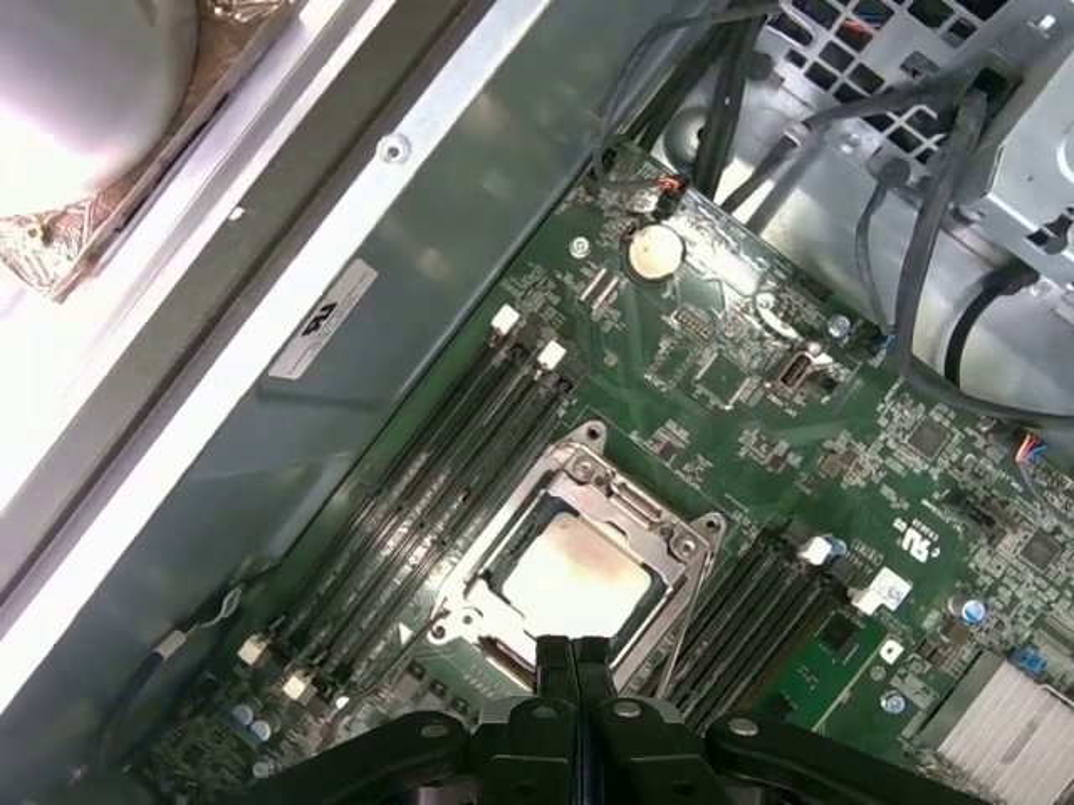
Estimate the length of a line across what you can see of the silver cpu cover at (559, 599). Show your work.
Actual span ≈ 8.2 cm
Edges: (505, 670), (644, 491)
Apparent span = √((644 - 505)² + (670 - 491)²) = 227 px
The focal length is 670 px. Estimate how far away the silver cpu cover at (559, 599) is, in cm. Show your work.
Distance = focal length · actual span / apparent span = 670 · 8.2 / 227 = 24.2 cm
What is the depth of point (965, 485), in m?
0.245
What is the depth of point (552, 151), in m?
0.205
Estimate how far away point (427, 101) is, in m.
0.101
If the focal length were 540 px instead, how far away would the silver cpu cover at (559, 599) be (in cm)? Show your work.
Distance = focal length · actual span / apparent span = 540 · 8.2 / 227 = 19.5 cm
